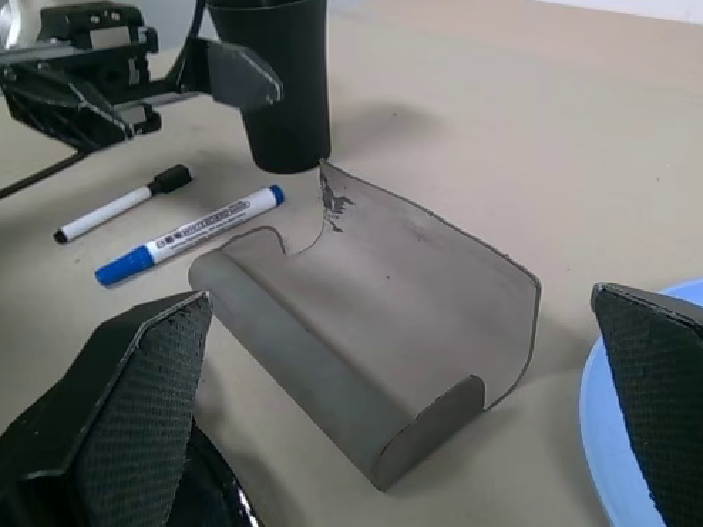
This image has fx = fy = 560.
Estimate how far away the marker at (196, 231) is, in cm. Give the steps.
Physical size ≈ 12.1 cm
Endpoints: (97, 279), (282, 191)
Size in the image = √((282 - 97)² + (279 - 191)²) = 205 px
Depth = focal length · physical size / size in the image = 560 · 12.1 / 205 = 33.1 cm
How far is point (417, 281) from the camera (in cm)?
26.5
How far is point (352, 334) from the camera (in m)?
0.255
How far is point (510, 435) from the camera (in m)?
0.206
